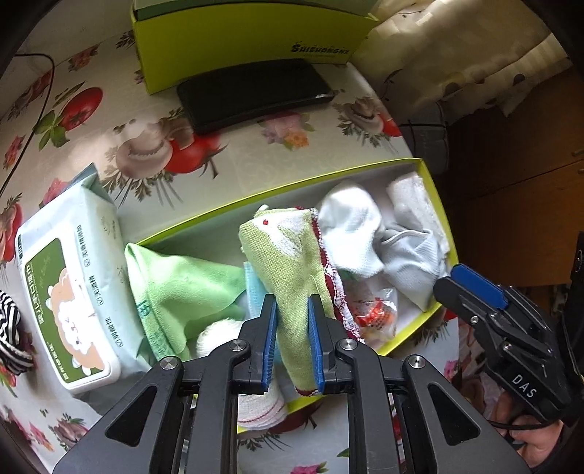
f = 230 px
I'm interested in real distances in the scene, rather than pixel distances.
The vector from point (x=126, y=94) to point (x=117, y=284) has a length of 21.0 cm.
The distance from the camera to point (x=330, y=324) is 9.4 cm.
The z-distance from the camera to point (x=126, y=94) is 15.3 cm.
